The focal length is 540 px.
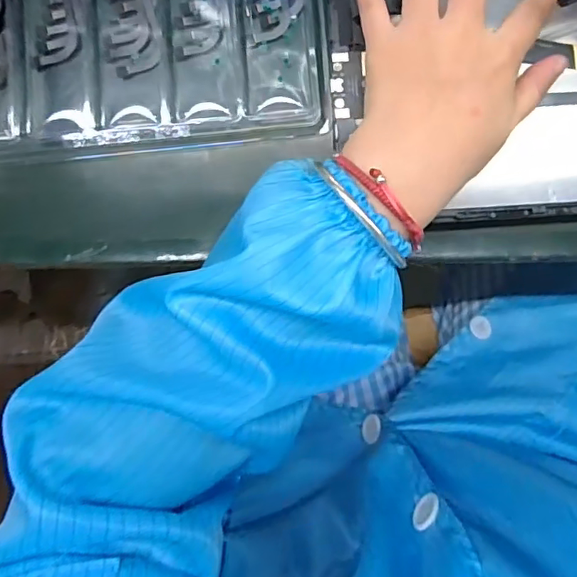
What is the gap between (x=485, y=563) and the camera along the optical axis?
11.11 inches

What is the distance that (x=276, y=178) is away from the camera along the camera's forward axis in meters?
0.237

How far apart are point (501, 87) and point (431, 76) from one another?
0.113 feet

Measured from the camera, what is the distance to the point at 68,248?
1.089 ft

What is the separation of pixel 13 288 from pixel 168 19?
696 mm

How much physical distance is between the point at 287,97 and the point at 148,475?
0.625 feet

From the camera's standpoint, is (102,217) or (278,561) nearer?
(102,217)

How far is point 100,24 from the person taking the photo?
0.994 ft

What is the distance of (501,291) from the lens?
49.5cm

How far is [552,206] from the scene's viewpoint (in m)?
0.266

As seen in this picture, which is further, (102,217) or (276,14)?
(102,217)

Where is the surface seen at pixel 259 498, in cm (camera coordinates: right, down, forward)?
(-1.6, 15.3, 48.2)

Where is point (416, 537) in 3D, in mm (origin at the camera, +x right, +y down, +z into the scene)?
(73, 127, 326)

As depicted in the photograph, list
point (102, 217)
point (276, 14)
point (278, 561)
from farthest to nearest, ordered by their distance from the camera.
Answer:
point (278, 561)
point (102, 217)
point (276, 14)

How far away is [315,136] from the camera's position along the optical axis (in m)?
0.296

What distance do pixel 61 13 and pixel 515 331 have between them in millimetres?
419

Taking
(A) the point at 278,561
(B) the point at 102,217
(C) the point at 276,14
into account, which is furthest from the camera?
(A) the point at 278,561

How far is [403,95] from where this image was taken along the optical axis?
227 millimetres

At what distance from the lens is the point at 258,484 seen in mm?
482

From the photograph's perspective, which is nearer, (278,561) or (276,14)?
(276,14)

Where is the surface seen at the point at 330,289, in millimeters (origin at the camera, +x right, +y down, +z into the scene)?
(18, -2, 220)

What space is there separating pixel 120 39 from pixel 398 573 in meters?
0.318

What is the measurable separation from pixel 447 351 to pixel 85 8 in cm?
36.8
